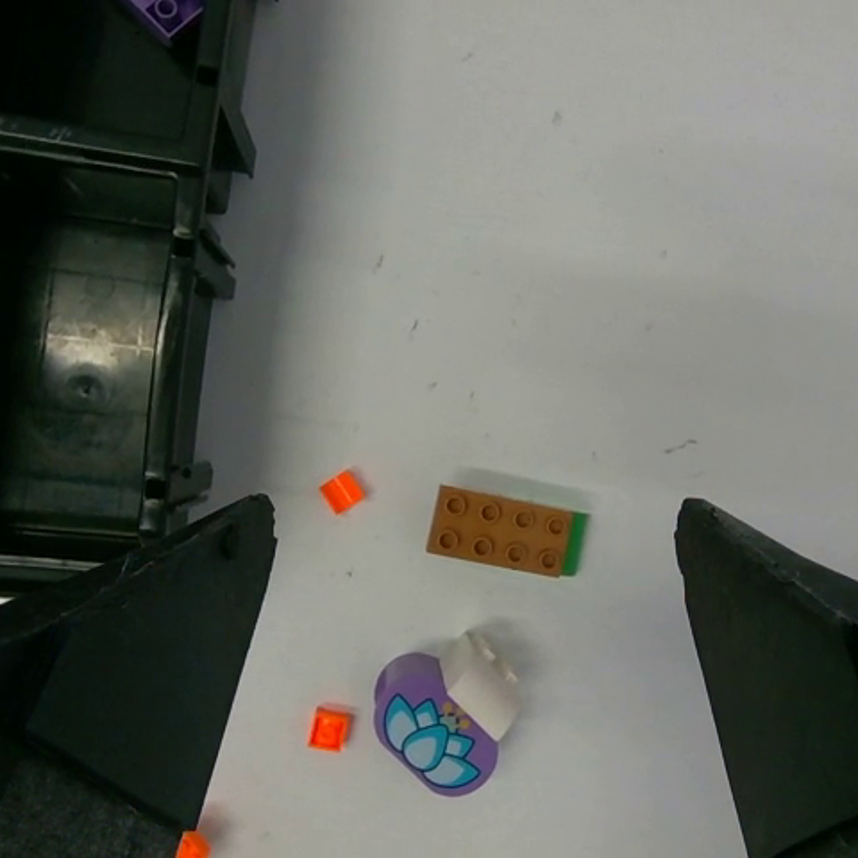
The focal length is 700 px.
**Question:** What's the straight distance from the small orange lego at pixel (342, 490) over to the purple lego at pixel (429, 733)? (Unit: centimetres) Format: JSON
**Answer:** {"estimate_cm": 11.8}

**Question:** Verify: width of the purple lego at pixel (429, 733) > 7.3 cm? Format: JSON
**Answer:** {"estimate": false}

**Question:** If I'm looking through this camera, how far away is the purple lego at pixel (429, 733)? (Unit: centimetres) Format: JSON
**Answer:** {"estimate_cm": 31.3}

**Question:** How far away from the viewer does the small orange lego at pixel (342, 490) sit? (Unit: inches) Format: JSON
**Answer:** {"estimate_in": 13.2}

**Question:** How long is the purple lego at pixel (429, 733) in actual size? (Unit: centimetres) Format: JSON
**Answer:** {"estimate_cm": 6.8}

